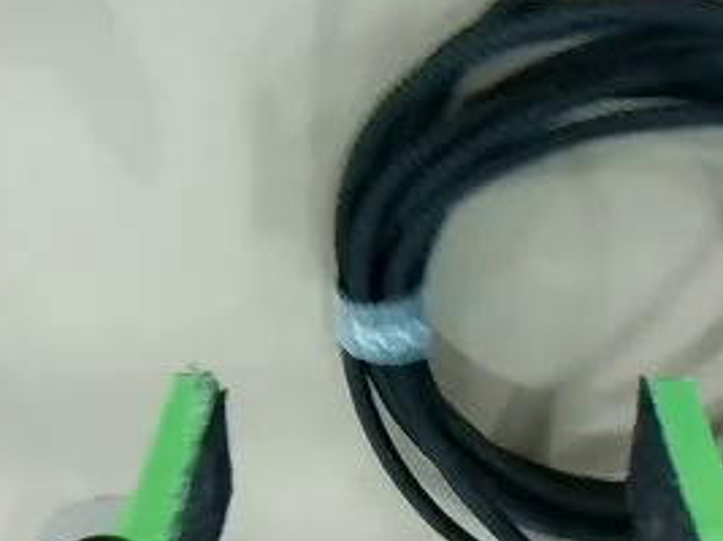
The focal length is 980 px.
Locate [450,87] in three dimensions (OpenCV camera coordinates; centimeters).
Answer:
(1.5, -3.1, 16.3)

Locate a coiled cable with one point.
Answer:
[697,228]

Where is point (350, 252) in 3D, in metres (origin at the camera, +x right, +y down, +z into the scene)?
(-0.002, -0.003, 0.171)

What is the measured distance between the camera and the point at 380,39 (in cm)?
16.9

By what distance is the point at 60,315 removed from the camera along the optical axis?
0.198 m

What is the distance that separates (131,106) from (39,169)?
0.078 feet

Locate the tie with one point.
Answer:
(377, 331)

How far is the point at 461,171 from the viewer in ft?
0.531

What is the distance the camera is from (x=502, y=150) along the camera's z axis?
161mm

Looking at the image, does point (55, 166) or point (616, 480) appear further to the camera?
point (616, 480)

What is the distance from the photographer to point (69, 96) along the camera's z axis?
0.176 meters

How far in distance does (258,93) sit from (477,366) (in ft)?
0.236

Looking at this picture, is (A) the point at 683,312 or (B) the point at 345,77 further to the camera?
(A) the point at 683,312

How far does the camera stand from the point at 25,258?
0.192 m

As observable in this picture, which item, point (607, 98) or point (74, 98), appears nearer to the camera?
point (607, 98)

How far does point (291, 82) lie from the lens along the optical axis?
173 mm

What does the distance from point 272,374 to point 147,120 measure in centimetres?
5.9

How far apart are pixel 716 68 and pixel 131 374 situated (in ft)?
0.433

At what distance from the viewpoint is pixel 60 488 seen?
8.72 inches
